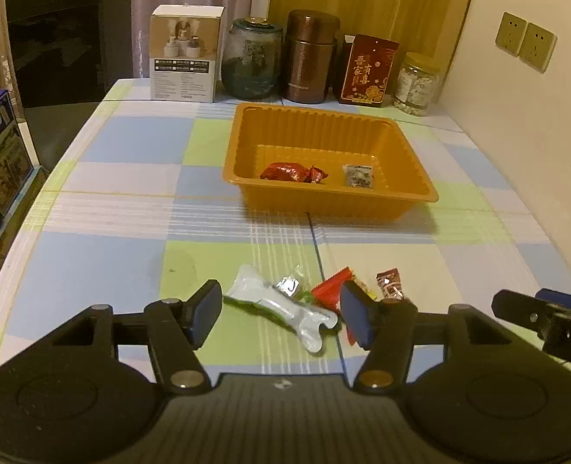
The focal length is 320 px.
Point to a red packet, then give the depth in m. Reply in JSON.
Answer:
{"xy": [330, 291], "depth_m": 0.317}

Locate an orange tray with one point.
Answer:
(414,194)

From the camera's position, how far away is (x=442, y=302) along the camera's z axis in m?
0.351

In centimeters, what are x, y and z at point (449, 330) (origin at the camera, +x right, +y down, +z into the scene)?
(4.6, 2.9, 8.0)

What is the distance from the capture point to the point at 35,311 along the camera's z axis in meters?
0.258

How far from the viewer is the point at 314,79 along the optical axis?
624mm

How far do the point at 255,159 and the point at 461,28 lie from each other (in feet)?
2.215

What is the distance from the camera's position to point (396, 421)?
50mm

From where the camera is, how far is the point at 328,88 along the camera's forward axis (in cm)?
72.0

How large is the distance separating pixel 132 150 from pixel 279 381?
1.616 feet

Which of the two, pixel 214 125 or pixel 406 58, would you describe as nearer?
pixel 214 125

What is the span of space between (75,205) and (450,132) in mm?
778

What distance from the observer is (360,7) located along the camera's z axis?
59.2 centimetres

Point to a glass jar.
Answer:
(253, 60)

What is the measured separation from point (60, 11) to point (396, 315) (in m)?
0.923

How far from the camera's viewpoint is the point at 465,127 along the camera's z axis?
70.3 centimetres

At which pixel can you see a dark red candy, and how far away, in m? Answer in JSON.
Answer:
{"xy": [390, 284], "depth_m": 0.342}

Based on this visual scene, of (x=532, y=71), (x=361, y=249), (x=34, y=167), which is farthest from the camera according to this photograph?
(x=34, y=167)

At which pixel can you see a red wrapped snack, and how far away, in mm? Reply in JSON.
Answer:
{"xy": [287, 173], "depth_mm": 431}

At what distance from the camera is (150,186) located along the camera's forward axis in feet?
1.359

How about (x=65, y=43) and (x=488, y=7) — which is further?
(x=65, y=43)

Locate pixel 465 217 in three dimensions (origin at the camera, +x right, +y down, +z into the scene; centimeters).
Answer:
(29.2, -1.9, 46.8)

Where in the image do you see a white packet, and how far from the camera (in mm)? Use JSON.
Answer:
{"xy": [282, 306], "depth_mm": 298}
